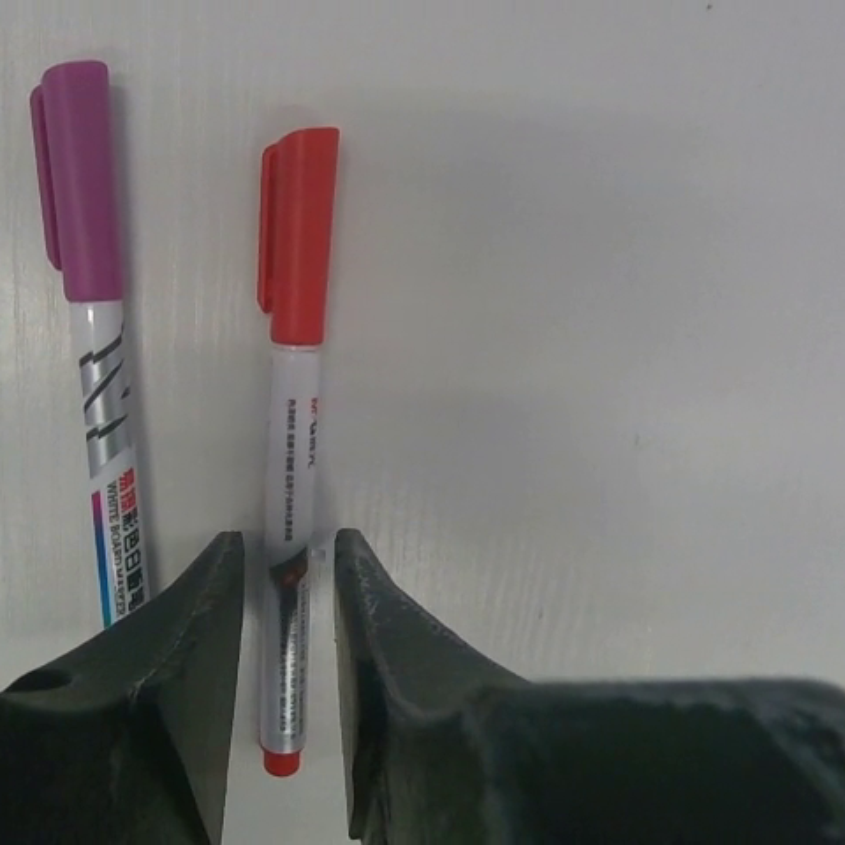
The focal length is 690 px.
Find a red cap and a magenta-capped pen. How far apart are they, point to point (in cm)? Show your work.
Red cap: pixel (296, 176), depth ≈ 12.9 cm
Magenta-capped pen: pixel (69, 104), depth ≈ 11.9 cm
Difference in the image plane ≈ 4.0 cm
Depth difference = 12.9 - 11.9 = 1.0 cm
Distance = √(difference in the image plane² + depth difference²) = √(4.0² + 1.0²) = 4.1 cm
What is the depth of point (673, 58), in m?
0.148
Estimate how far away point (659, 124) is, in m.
0.151
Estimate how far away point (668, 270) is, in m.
0.159
